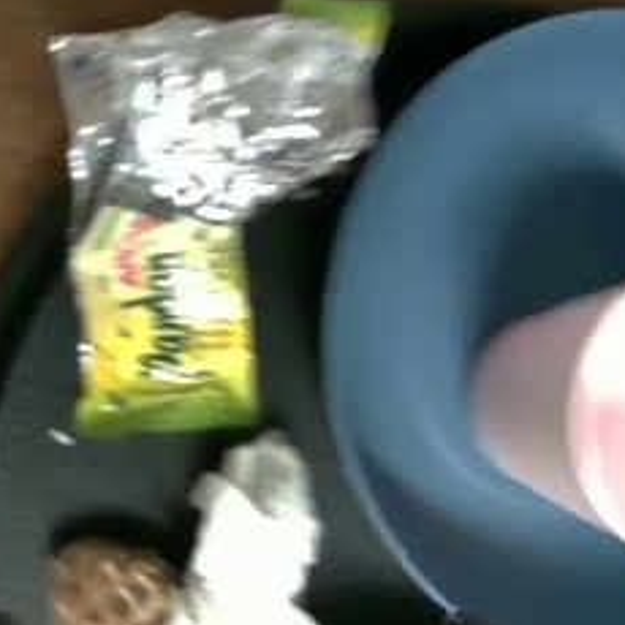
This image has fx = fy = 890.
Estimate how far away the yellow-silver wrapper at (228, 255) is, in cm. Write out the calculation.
Actual span ≈ 12.3 cm
Opposite edges: (211, 20), (241, 424)
Apparent span = √((241 − 211)² + (424 − 20)²) = 405 px
Distance = focal length × actual span / apparent span = 890 × 12.3 / 405 = 27.0 cm
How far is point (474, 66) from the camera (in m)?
0.26
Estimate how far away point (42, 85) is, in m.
0.28
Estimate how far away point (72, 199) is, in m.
0.27
